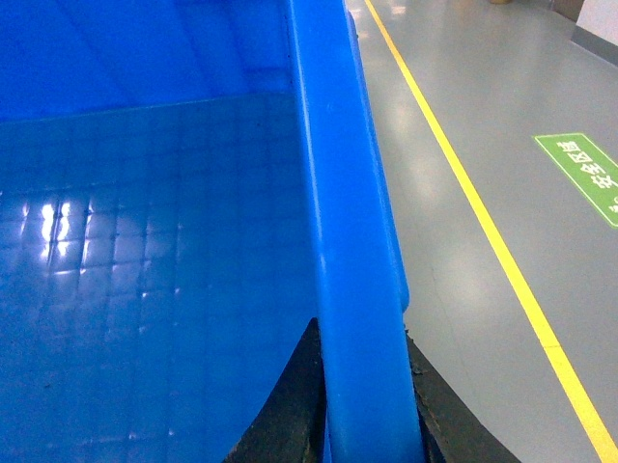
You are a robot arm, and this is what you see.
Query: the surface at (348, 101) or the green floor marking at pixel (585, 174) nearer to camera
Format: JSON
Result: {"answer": "surface at (348, 101)"}
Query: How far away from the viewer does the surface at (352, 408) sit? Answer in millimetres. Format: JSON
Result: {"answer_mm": 68}
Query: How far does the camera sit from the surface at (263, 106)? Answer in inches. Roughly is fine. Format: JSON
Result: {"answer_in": 11}
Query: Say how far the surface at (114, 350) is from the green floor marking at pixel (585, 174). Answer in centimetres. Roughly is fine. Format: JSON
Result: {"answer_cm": 212}
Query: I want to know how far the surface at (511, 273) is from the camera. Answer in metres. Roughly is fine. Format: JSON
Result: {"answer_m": 1.41}
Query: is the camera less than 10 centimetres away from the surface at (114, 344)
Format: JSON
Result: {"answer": false}
